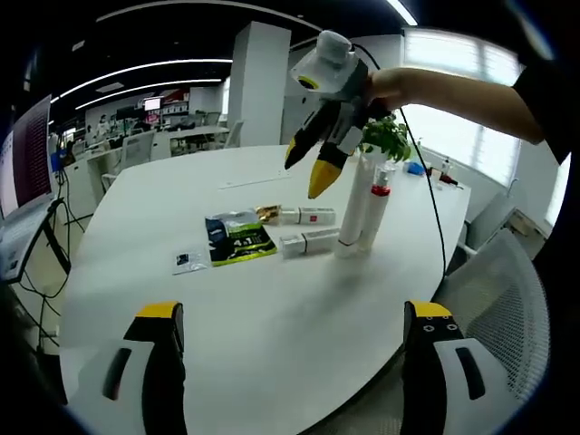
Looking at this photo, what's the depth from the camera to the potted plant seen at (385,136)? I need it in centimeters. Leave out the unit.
87.2
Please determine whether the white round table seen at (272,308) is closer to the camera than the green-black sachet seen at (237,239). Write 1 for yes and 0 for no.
1
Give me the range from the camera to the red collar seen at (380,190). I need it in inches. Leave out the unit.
11.7
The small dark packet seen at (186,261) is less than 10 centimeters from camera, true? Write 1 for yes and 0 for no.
0
